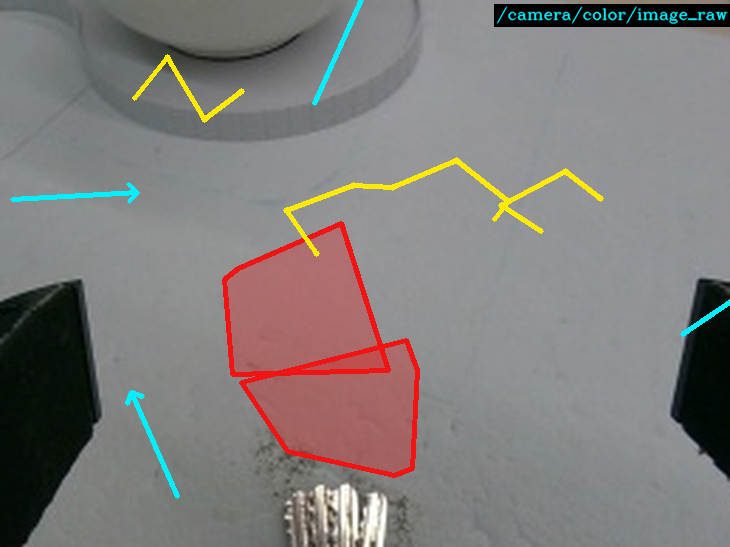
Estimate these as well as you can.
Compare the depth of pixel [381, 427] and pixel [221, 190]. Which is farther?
pixel [221, 190]
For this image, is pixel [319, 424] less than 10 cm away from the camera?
no
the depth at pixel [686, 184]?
26.1 cm
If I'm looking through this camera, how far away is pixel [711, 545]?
17.2 cm
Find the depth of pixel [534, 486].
17.8 cm
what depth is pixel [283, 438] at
18.1 cm
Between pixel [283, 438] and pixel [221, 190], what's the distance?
10.9 cm
